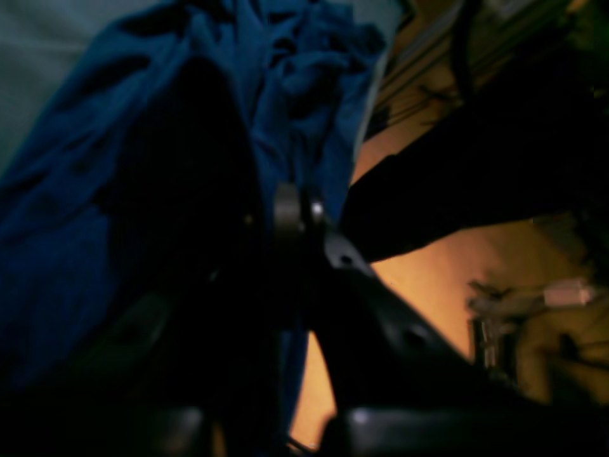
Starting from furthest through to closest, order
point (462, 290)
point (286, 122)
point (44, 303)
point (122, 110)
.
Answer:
point (462, 290)
point (286, 122)
point (122, 110)
point (44, 303)

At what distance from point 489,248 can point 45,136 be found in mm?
2478

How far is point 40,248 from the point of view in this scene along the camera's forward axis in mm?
150

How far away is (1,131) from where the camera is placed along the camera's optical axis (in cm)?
15.4

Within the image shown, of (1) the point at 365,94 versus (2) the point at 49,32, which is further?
(1) the point at 365,94

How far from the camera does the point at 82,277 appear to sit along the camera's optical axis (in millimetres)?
155

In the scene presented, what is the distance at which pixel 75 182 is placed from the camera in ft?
0.54

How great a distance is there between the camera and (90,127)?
179 mm

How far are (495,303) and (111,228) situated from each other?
209.6 centimetres

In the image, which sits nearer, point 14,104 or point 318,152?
point 14,104

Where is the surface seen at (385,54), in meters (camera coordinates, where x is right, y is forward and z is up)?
(0.090, 0.399, 0.196)

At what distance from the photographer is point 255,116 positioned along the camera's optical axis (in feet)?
0.76

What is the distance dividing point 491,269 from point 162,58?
7.698 ft

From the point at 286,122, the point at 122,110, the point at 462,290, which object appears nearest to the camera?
the point at 122,110

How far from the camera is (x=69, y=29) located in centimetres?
19.1

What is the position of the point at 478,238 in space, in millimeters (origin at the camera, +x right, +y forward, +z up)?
(1062, 2212, -65)

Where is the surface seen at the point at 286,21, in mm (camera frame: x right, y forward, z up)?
(-17, 309, 185)

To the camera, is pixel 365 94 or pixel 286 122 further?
pixel 365 94

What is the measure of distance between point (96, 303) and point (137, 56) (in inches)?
6.05

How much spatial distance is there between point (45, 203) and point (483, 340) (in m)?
1.98

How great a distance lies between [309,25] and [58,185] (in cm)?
25.9

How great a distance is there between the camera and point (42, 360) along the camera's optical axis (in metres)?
0.14

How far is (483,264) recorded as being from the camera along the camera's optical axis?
6.999 feet
